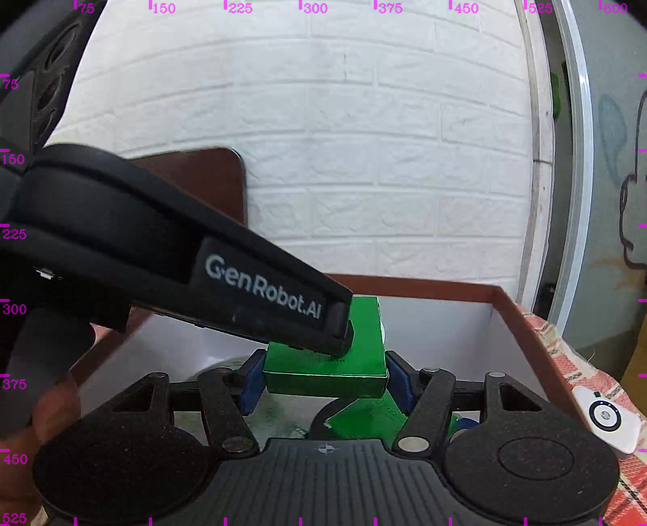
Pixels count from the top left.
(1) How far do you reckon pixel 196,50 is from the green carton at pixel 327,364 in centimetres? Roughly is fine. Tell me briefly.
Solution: About 44 centimeters, straight-line.
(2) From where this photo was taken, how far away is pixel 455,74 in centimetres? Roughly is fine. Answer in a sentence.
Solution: It's roughly 35 centimeters from the lens.
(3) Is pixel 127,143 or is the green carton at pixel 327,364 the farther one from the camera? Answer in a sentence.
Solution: My answer is pixel 127,143.
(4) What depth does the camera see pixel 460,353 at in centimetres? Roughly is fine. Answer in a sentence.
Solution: I'd say 25 centimeters.
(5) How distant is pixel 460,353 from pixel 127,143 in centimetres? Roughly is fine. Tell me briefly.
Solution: approx 50 centimeters
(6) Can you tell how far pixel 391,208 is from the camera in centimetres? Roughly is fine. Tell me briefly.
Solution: Close to 42 centimeters.
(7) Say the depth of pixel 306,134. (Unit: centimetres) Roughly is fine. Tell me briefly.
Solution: Looks like 37 centimeters.
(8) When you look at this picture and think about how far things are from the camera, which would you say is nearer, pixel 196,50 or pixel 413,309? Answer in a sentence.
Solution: Pixel 413,309 is closer to the camera.
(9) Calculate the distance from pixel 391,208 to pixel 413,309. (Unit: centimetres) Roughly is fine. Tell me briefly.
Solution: Roughly 22 centimeters.
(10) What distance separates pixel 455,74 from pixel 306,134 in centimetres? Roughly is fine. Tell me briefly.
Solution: Looks like 26 centimeters.
